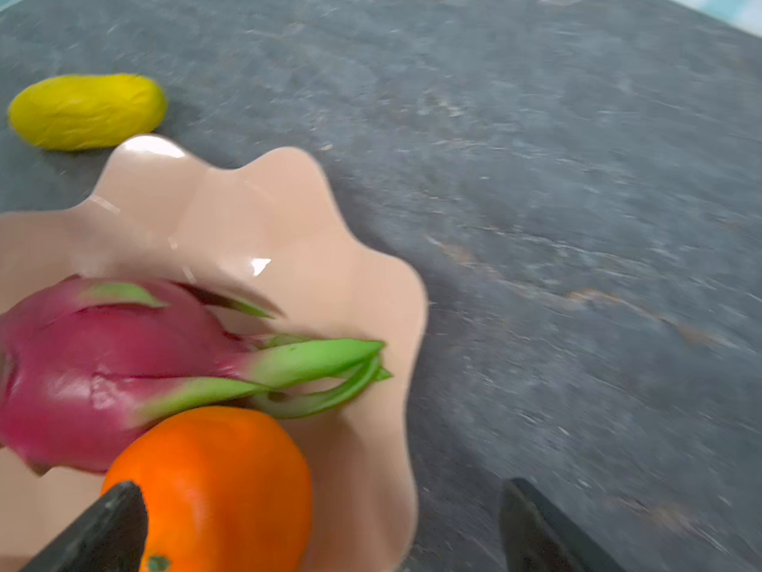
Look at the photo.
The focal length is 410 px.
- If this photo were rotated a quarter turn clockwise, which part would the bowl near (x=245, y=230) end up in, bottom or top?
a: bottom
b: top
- b
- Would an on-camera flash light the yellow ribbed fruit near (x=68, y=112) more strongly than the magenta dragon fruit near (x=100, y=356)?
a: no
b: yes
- a
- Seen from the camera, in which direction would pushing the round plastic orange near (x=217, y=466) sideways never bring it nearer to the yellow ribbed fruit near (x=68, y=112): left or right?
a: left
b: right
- b
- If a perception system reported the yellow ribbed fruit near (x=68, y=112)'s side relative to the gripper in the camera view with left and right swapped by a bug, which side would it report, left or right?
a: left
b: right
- b
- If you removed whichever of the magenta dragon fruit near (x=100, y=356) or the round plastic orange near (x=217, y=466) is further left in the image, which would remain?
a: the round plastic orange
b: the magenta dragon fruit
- a
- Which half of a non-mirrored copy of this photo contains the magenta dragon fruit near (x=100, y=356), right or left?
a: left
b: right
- a
